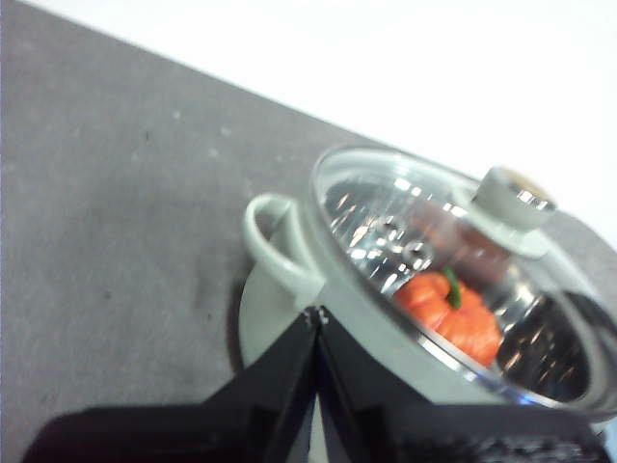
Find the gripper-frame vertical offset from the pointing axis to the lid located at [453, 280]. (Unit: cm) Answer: Down by 6.9 centimeters.
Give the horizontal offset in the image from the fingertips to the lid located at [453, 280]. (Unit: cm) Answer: Right by 9.8 centimeters.
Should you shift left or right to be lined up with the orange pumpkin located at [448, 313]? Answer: Right.
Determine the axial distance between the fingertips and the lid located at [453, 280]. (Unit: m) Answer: Roughly 0.165 meters.
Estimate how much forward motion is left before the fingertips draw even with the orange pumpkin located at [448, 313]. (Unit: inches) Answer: Roughly 5.7 inches.
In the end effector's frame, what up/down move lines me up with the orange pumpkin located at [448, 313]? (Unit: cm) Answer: Down by 8.4 centimeters.
